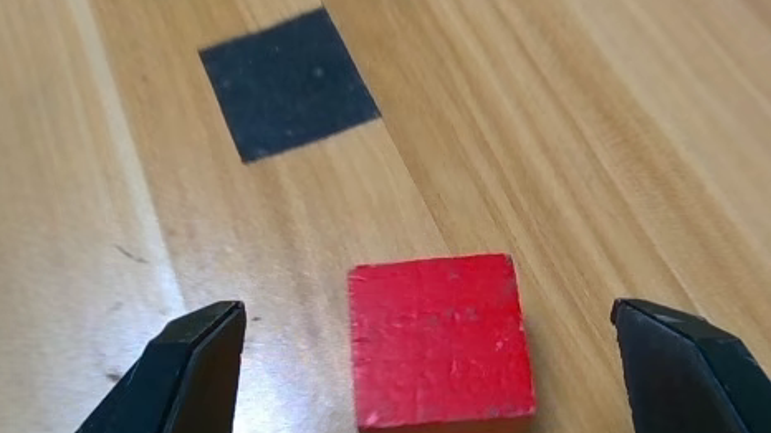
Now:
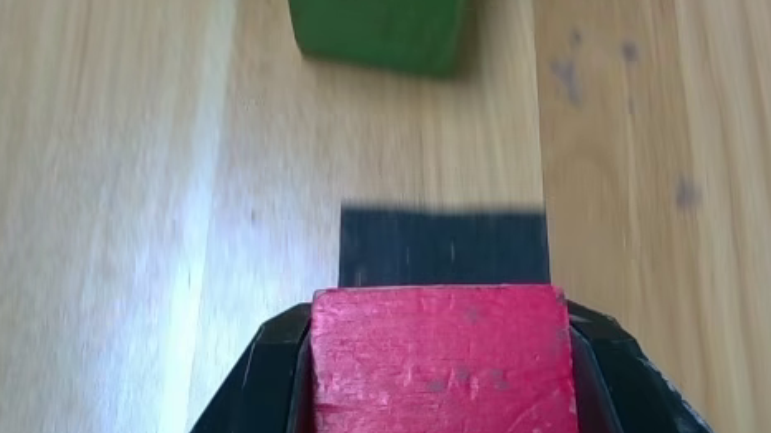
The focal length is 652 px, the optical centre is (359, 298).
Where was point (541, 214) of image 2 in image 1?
[322, 9]
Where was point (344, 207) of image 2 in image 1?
[200, 50]
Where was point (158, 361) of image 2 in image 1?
[120, 174]
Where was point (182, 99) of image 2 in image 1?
[68, 34]
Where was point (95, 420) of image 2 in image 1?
[95, 220]
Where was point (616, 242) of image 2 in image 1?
[373, 6]
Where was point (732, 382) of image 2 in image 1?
[469, 48]
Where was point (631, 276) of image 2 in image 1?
[389, 20]
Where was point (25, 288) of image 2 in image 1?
[14, 171]
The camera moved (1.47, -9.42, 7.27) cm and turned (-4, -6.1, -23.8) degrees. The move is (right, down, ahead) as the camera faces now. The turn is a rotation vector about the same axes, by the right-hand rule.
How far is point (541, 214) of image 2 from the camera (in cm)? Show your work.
Match in image 1: (322, 9)
Lens distortion: small
Without the rotation = (322, 9) rotated by (4, 6.1, 23.8) degrees = (524, -24)
Disparity in y = -24 - 214 = -238 px
Pixels from centre = -24 - 298 = -322 px
Depth = (focal length * move down - pixels from centre * move ahead) / disparity = (652 * (-9.42) - (-322) * 7.27) / (-238) = (-6141.84 - (-2340.94)) / (-238) = -3800.9 / (-238) = 16.0 cm
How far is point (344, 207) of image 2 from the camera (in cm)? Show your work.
Match in image 1: (200, 50)
Lens distortion: small
Without the rotation = (200, 50) rotated by (4, 6.1, 23.8) degrees = (390, -29)
Disparity in y = -29 - 207 = -236 px
Pixels from centre = -29 - 298 = -327 px
Depth = (focal length * move down - pixels from centre * move ahead) / disparity = (652 * (-9.42) - (-327) * 7.27) / (-236) = (-6141.84 - (-2377.29)) / (-236) = -3764.55 / (-236) = 16.0 cm
